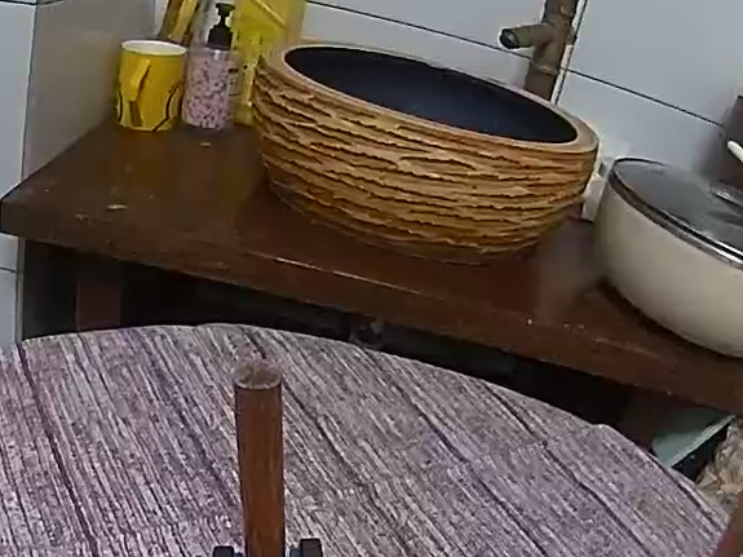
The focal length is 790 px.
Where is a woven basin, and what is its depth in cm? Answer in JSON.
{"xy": [416, 157], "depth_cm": 68.3}
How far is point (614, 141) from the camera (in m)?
1.05
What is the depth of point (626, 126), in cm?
103.1
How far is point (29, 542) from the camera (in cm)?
38.3
